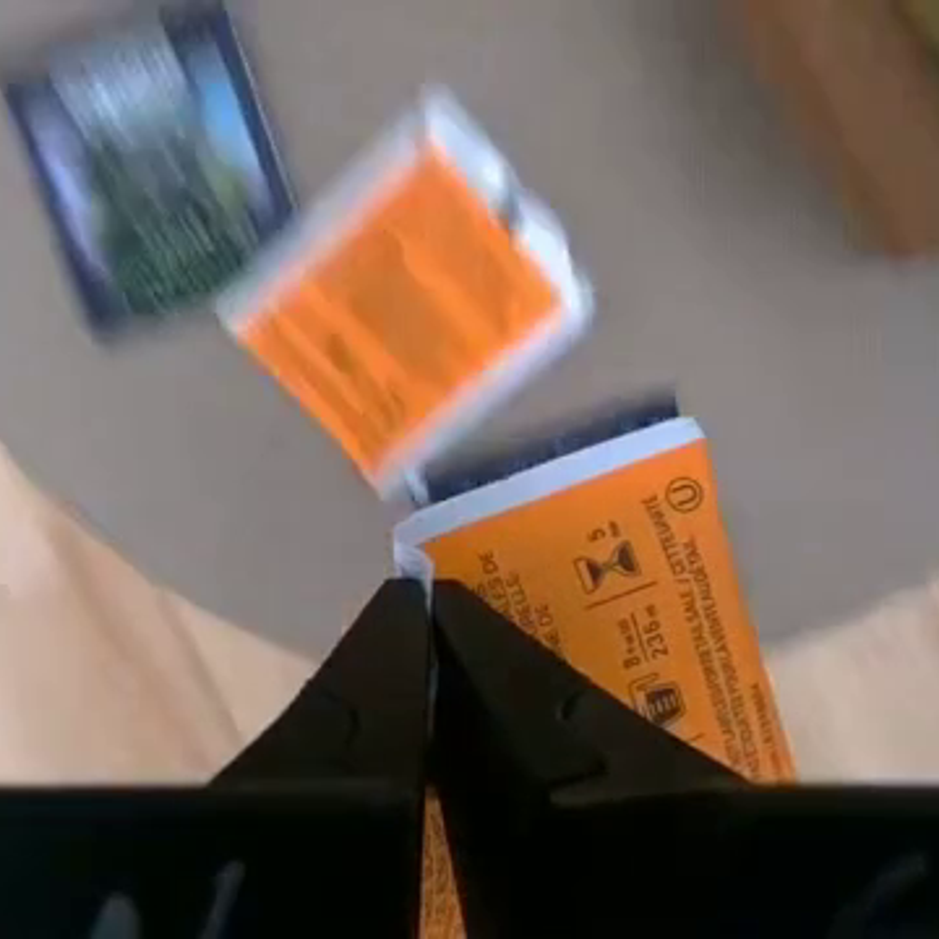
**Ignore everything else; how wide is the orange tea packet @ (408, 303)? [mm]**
79 mm

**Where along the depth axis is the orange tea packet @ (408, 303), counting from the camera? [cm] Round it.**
22 cm

